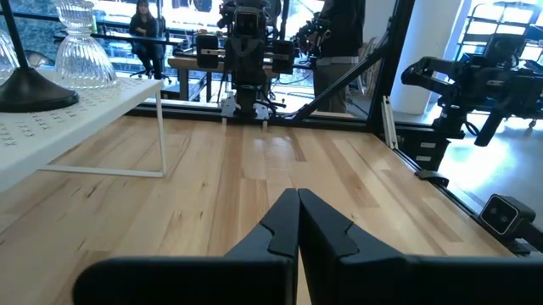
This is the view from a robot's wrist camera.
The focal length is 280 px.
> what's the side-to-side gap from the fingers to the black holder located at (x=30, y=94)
22 cm left.
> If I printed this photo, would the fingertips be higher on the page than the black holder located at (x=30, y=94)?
No.
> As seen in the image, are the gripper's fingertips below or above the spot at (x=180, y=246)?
Above.
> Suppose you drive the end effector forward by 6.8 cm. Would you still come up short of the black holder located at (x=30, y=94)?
Yes.
